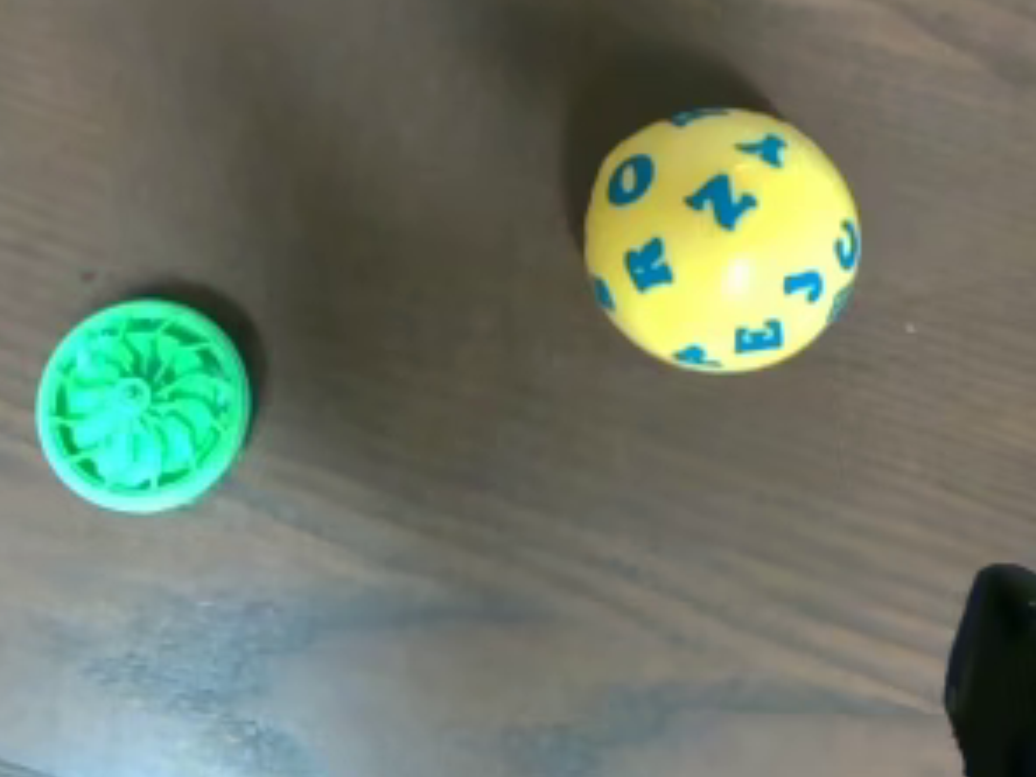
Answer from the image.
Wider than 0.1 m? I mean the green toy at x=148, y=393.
No
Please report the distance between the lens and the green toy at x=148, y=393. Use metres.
0.276
